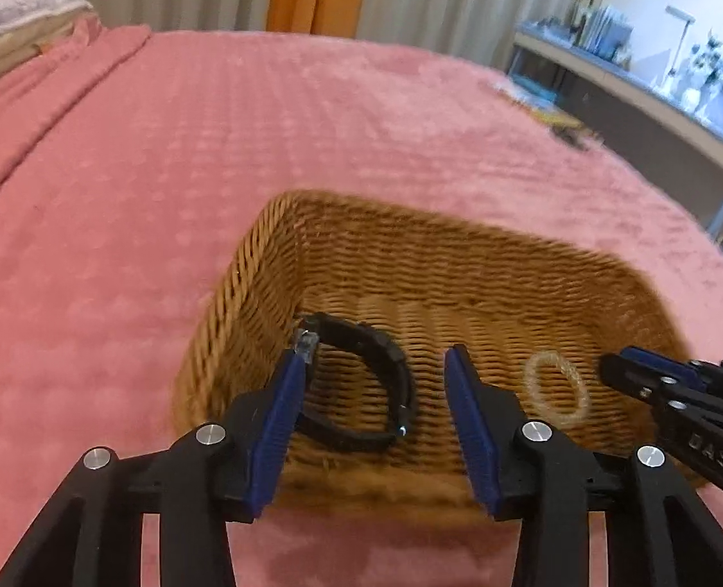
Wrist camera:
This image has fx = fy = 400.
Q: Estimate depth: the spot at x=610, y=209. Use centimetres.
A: 48.5 centimetres.
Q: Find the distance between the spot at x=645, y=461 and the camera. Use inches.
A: 2.5 inches.
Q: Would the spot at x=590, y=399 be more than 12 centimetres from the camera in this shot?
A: Yes.
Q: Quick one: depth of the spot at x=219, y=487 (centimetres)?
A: 6.8 centimetres.
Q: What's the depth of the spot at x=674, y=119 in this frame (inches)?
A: 37.0 inches.
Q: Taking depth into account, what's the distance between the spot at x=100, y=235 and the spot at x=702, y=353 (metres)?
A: 0.568 metres.
